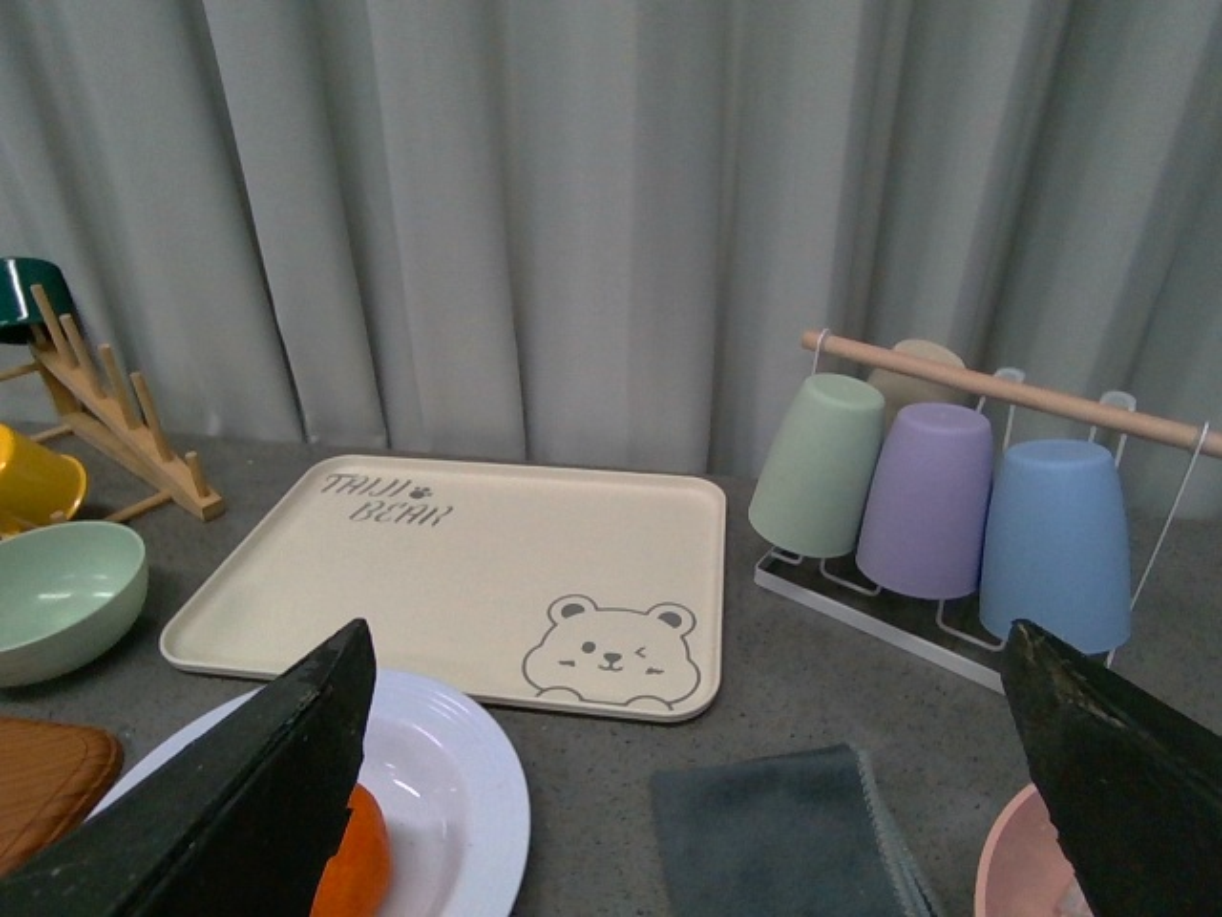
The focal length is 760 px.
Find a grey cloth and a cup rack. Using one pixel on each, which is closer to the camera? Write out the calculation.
Grey cloth: at (791, 831), depth ≈ 38.8 cm
Cup rack: at (948, 639), depth ≈ 50.8 cm
Depths: 38.8 < 50.8
Answer: grey cloth
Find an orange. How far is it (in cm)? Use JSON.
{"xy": [354, 883], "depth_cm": 32.8}
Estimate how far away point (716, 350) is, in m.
0.680
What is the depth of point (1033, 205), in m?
0.606
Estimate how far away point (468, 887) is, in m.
0.348
